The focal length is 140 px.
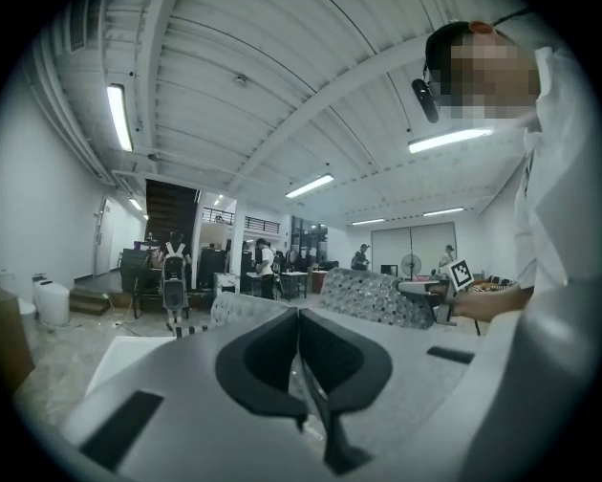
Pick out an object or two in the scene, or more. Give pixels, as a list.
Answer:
- mat (370, 295)

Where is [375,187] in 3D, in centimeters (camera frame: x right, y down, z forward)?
(173.3, -123.0, 305.4)

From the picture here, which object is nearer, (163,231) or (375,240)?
(163,231)

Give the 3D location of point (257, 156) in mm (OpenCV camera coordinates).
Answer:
(-669, -1314, 1989)

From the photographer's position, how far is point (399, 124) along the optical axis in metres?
1.32

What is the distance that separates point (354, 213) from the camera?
4918 mm

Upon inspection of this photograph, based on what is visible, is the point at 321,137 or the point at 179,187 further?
the point at 179,187

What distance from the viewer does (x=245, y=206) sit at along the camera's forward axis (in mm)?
3369

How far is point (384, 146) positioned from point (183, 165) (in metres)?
3.62

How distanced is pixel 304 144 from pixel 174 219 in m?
3.57

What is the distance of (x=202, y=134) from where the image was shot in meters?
1.54

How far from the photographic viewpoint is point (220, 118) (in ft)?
4.37

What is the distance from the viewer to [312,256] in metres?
5.61

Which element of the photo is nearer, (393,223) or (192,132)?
(192,132)

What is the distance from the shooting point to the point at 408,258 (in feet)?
14.81

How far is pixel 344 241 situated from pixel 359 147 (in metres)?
4.32

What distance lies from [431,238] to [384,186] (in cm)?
343.4

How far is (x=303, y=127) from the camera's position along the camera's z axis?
1600 millimetres
